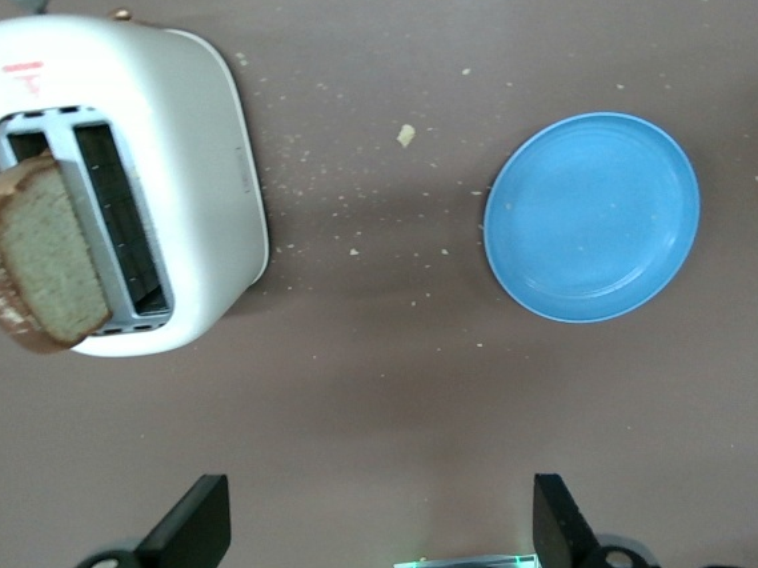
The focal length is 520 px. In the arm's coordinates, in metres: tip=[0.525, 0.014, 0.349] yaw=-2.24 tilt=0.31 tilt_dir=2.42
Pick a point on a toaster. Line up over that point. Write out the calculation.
Toaster: pixel (132, 103)
Spot straight below the gripper: (410, 210)
Offset right in the image ≈ -0.160 m
Offset up in the image ≈ 0.108 m
Image right, in the arm's axes = (cos(yaw), sin(yaw)) = (cos(-2.24), sin(-2.24)) = (-0.620, -0.784)
Image up, in the arm's axes = (-sin(yaw), cos(yaw)) = (0.784, -0.620)
Move = offset right × image right + offset up × image up = -0.160 × (-0.620, -0.784) + 0.108 × (0.784, -0.620) = (0.184, 0.058) m
Target = tip + move = (0.525, 0.014) + (0.184, 0.058) = (0.709, 0.072) m
Length of the move = √(0.184² + 0.058²) = 0.193 m
Lined up to begin with (within 0.02 m)? 0.193 ≥ 0.02, so no
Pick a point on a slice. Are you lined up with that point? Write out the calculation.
Slice: pixel (45, 298)
Spot straight below the gripper: (410, 210)
Offset right in the image ≈ -0.206 m
Offset up in the image ≈ 0.006 m, ignoring height (the point only appears below the landing spot because of the viewpoint)
Image right, in the arm's axes = (cos(yaw), sin(yaw)) = (cos(-2.24), sin(-2.24)) = (-0.620, -0.784)
Image up, in the arm's axes = (-sin(yaw), cos(yaw)) = (0.784, -0.620)
Move = offset right × image right + offset up × image up = -0.206 × (-0.620, -0.784) + 0.006 × (0.784, -0.620) = (0.132, 0.158) m
Target = tip + move = (0.525, 0.014) + (0.132, 0.158) = (0.657, 0.172) m
Length of the move = √(0.132² + 0.158²) = 0.206 m
Lined up (within 0.02 m)? 0.206 ≥ 0.02, so no
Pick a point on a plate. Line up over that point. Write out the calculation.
Plate: pixel (590, 224)
Spot straight below the gripper: (410, 210)
Offset right in the image ≈ 0.174 m
Offset up in the image ≈ -0.015 m
Image right, in the arm's axes = (cos(yaw), sin(yaw)) = (cos(-2.24), sin(-2.24)) = (-0.620, -0.784)
Image up, in the arm's axes = (-sin(yaw), cos(yaw)) = (0.784, -0.620)
Move = offset right × image right + offset up × image up = 0.174 × (-0.620, -0.784) + (-0.015) × (0.784, -0.620) = (-0.120, -0.127) m
Target = tip + move = (0.525, 0.014) + (-0.120, -0.127) = (0.405, -0.113) m
Length of the move = √((-0.120)² + (-0.127)²) = 0.175 m
Lined up to begin with (within 0.02 m)? 0.175 ≥ 0.02, so no
